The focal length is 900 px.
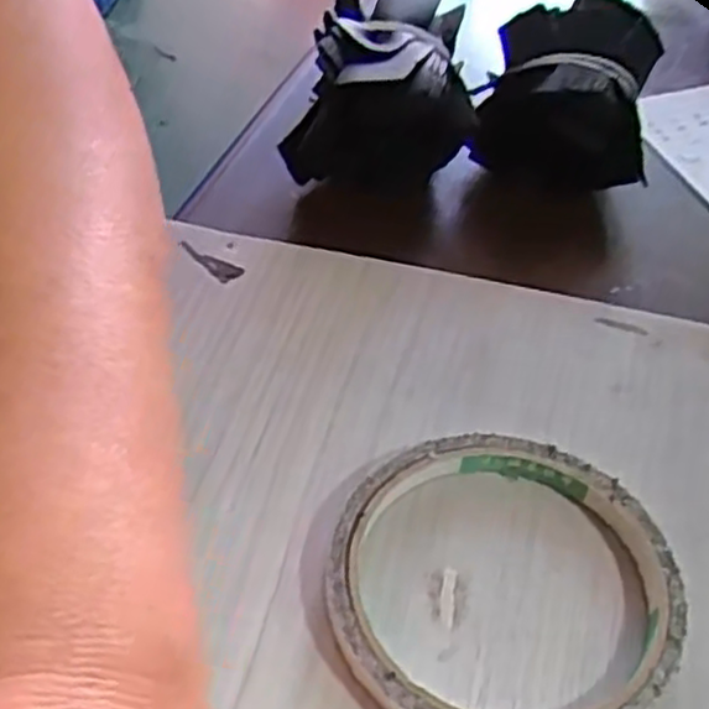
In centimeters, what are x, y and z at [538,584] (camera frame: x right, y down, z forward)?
(4.9, 6.1, 23.7)

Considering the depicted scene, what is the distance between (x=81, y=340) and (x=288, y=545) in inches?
2.98

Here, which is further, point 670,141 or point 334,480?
point 670,141

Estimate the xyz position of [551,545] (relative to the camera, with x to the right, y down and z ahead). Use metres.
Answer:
(0.054, 0.052, 0.245)

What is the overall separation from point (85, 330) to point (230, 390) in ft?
0.228

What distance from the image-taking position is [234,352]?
11.16 inches

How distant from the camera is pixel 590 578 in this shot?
23.7cm

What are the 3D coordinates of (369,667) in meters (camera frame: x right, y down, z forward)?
(0.004, 0.074, 0.211)

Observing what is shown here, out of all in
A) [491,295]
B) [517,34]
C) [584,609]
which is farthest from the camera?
[517,34]

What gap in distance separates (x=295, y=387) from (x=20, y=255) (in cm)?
9.1

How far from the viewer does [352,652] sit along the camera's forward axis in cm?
21.4

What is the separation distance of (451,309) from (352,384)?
0.049 meters

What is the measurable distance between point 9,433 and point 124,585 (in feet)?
0.135

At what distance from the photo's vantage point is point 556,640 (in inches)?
8.86

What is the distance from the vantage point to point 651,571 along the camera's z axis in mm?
233

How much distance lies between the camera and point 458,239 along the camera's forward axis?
0.362 metres

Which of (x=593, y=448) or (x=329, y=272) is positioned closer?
(x=593, y=448)

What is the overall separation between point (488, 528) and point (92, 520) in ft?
0.366

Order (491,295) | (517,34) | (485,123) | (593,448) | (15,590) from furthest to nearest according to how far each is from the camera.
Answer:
(517,34) > (485,123) > (491,295) > (593,448) > (15,590)

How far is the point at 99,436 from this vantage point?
0.635ft

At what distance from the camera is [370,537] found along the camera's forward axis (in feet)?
0.771

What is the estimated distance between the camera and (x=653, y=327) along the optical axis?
301 mm

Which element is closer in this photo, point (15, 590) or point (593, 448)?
point (15, 590)
